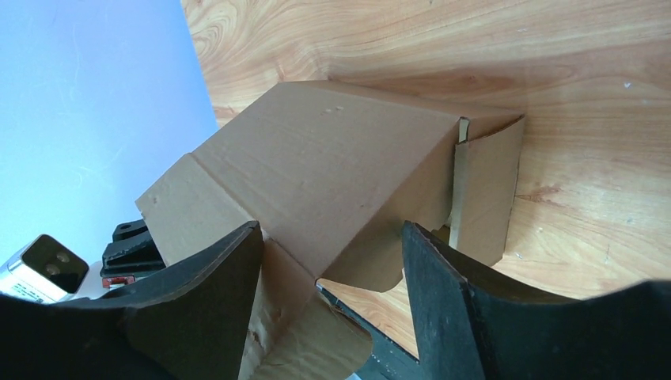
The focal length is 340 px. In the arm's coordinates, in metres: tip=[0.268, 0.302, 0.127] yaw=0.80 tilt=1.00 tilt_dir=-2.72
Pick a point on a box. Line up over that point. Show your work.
Box: at (334, 162)
Where the gripper would land: (318, 229)
Offset right in the image: about -0.022 m (measured parallel to the ground, though from here the point appears right of the landing spot)
Offset up in the image: about 0.017 m
Image right, in the arm's axes = (cos(yaw), sin(yaw)) = (cos(0.80), sin(0.80)) = (0.697, 0.717)
Image up, in the arm's axes = (-sin(yaw), cos(yaw)) = (-0.717, 0.697)
Move = offset right * image right + offset up * image up = -0.022 * (0.697, 0.717) + 0.017 * (-0.717, 0.697) = (-0.028, -0.004) m
New position = tip + move = (0.268, 0.302) + (-0.028, -0.004) = (0.240, 0.298) m
Length of the move = sqrt((-0.028)^2 + (-0.004)^2) = 0.028 m
Already lined up (within 0.02 m)? 0.028 >= 0.02, so no
